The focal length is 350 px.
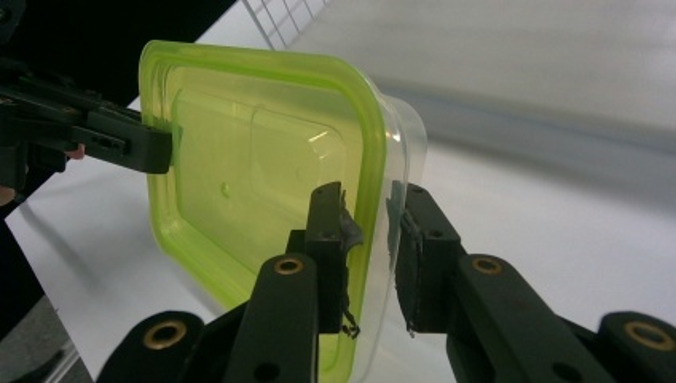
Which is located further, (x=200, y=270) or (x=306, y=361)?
(x=200, y=270)

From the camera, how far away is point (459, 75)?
264mm

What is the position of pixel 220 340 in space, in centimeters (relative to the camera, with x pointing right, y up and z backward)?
(-1.9, -2.4, -5.6)

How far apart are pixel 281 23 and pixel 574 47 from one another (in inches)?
12.17

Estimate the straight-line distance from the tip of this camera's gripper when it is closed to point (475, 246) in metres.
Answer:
0.12

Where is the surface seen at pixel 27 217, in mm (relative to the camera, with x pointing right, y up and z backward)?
(-344, -30, -382)

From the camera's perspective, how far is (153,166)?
18.2cm

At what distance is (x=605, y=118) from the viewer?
20.5cm

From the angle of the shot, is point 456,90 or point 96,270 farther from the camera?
point 96,270

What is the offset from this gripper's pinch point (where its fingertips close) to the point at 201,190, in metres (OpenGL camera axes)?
(-0.084, 0.007, -0.080)

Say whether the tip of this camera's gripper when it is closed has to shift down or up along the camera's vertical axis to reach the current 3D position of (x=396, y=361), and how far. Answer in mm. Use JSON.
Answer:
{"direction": "down", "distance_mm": 84}

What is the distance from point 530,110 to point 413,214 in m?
0.19

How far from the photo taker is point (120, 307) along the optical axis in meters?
0.27

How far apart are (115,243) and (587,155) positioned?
0.37 m

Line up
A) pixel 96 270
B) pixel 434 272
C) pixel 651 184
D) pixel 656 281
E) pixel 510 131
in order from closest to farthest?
pixel 434 272
pixel 656 281
pixel 651 184
pixel 510 131
pixel 96 270

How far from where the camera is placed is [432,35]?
29.9 centimetres

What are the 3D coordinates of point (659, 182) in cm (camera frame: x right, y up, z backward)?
(17.4, 0.5, -18.6)

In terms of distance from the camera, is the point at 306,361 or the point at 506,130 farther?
the point at 506,130

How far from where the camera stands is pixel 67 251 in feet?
1.07

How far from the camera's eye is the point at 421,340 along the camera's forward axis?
7.27 inches

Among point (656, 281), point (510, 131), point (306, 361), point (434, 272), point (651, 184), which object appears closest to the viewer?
point (306, 361)

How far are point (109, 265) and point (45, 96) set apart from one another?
0.547 ft

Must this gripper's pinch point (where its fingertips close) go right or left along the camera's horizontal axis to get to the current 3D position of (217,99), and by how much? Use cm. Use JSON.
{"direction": "left", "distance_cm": 6.8}

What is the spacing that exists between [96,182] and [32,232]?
0.08 meters

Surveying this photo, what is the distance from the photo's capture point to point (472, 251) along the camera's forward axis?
201 millimetres

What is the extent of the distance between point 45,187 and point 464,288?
504 millimetres

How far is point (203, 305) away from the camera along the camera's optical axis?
243 millimetres
